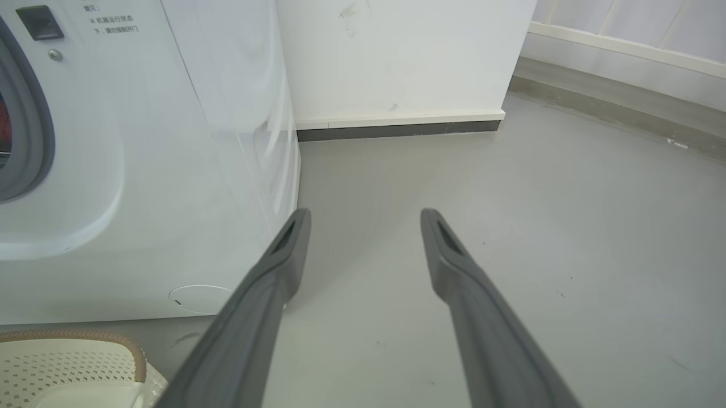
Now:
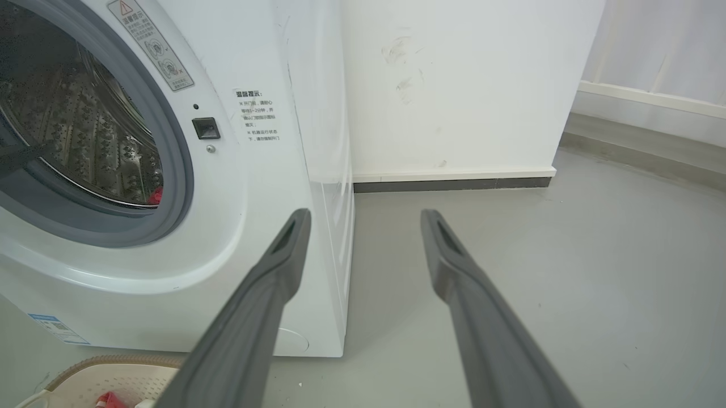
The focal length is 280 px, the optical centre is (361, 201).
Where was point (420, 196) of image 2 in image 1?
[370, 143]
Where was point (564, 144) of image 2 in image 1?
[513, 89]
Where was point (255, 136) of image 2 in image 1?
[103, 26]
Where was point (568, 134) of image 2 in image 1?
[517, 78]
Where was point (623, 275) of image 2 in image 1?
[563, 212]
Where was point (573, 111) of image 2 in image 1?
[522, 55]
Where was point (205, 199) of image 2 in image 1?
[68, 131]
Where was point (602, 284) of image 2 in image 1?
[543, 222]
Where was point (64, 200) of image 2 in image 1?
out of view
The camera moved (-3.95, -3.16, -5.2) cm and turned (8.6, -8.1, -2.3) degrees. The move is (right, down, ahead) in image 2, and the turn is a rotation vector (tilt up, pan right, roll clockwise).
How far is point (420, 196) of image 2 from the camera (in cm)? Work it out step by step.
In image 1: (370, 143)
Lens distortion: small
Without the rotation = (370, 143) rotated by (-8.6, 8.1, 2.3) degrees = (411, 187)
Shift in x = 411 - 420 = -9 px, too small to triangulate
Estimated depth: about 98.7 cm
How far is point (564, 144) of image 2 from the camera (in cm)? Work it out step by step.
In image 1: (513, 89)
Lens distortion: small
Without the rotation = (513, 89) rotated by (-8.6, 8.1, 2.3) degrees = (564, 135)
Shift in y = 135 - 144 = -9 px, too small to triangulate
Estimated depth: about 121.7 cm
